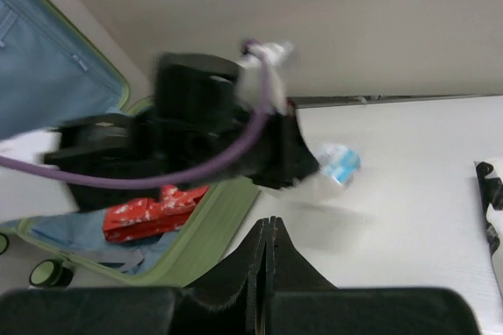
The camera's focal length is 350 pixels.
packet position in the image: (338, 165)
